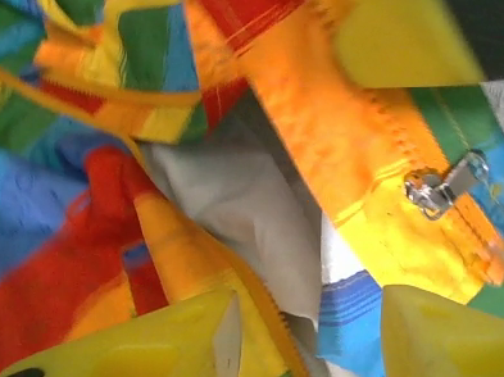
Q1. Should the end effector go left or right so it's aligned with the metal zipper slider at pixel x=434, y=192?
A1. Right!

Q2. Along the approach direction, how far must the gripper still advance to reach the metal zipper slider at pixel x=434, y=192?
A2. It's 0.05 m.

